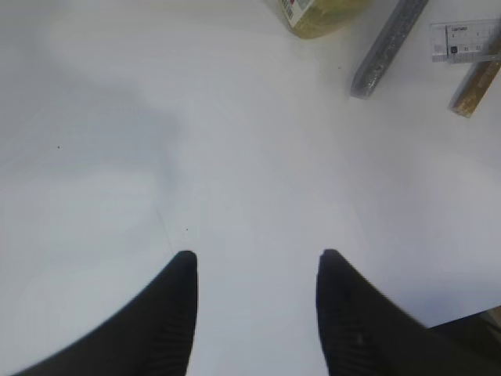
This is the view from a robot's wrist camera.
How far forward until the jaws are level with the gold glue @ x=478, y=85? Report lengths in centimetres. Looks like 21.5 centimetres.
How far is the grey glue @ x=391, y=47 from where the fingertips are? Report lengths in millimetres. About 246 millimetres from the grey glue @ x=391, y=47.
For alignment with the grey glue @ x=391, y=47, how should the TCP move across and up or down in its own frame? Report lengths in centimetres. The gripper should go 10.5 centimetres right and 5.7 centimetres up.
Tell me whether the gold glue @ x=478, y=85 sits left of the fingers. nope
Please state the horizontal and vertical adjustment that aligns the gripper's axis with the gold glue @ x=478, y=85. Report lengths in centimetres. Move 17.8 centimetres right and 2.8 centimetres up.
